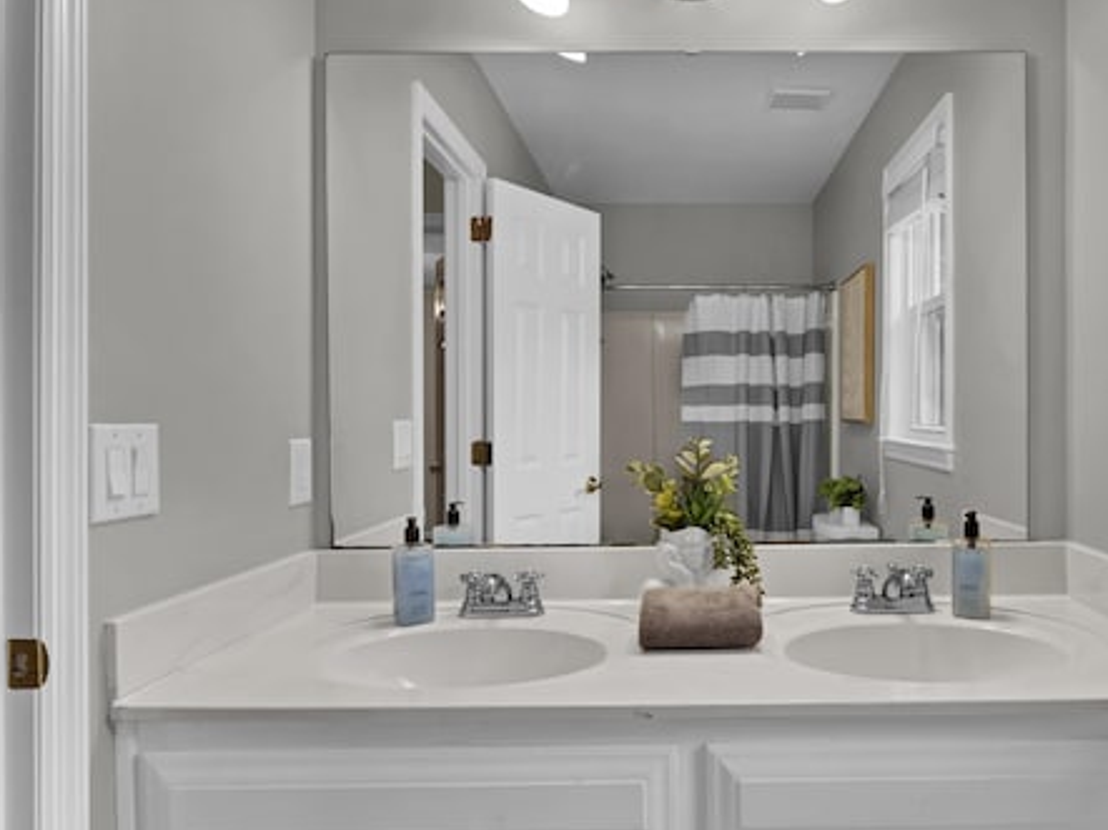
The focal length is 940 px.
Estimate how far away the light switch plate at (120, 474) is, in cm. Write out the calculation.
Edge pixels: (124, 423), (124, 521)
Real size ≈ 12.2 cm
Size in pixels = 521 - 423 = 98 px
Distance from the camera = focal length * real size / size in pixels = 940 * 12.2 / 98 = 117.0 cm
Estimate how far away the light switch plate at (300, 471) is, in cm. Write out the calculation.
Edge pixels: (300, 437), (300, 506)
Real size ≈ 12.7 cm
Size in pixels = 506 - 437 = 69 px
Distance from the camera = focal length * real size / size in pixels = 940 * 12.7 / 69 = 173.0 cm
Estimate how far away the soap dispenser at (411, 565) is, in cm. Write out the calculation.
Edge pixels: (414, 516), (413, 626)
Real size ≈ 19.3 cm
Size in pixels = sqrt((414 - 413)^2 + (626 - 516)^2) = 110 px
Distance from the camera = focal length * real size / size in pixels = 940 * 19.3 / 110 = 164.9 cm
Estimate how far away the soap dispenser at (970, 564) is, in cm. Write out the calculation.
Edge pixels: (970, 509), (970, 619)
Real size ≈ 19.6 cm
Size in pixels = 619 - 509 = 110 px
Distance from the camera = focal length * real size / size in pixels = 940 * 19.6 / 110 = 167.5 cm
